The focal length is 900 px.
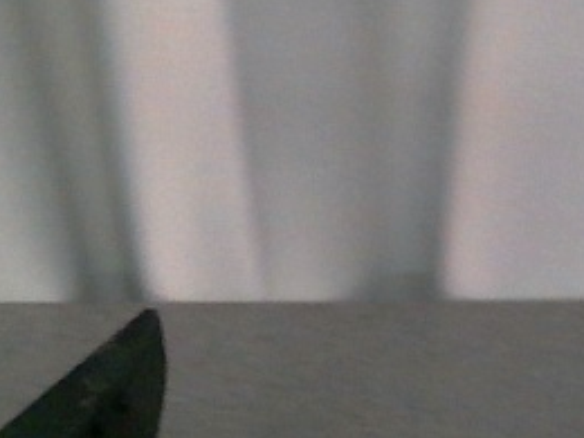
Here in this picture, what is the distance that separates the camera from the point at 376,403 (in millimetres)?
525

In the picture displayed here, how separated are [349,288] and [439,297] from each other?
60 mm

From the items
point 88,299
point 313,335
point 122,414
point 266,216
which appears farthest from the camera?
point 88,299

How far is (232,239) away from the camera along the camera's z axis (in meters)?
0.536

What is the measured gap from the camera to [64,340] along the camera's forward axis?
56.7cm

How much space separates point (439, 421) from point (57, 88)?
28.7 cm

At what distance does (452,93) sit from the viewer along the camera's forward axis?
1.600ft

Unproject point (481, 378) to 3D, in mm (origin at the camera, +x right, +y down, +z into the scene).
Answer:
(114, 95, 536)

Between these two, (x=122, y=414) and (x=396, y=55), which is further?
(x=396, y=55)

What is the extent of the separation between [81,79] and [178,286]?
14.4 centimetres

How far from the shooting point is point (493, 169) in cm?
50.3

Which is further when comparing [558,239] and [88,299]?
[88,299]

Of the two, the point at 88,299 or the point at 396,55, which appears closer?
the point at 396,55

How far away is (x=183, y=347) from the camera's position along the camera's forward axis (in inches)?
22.05

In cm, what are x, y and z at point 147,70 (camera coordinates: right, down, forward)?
(-7.4, -7.8, 47.1)

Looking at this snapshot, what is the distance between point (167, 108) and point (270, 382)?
173mm

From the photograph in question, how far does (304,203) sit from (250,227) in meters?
0.034

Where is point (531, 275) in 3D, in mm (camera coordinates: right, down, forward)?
(151, 35, 557)

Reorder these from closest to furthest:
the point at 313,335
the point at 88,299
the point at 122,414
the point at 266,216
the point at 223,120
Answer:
the point at 122,414, the point at 223,120, the point at 266,216, the point at 313,335, the point at 88,299

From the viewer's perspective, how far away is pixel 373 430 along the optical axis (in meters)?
0.510

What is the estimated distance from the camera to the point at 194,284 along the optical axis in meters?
0.574

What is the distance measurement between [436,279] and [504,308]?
0.156 ft

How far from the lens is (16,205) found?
537 mm
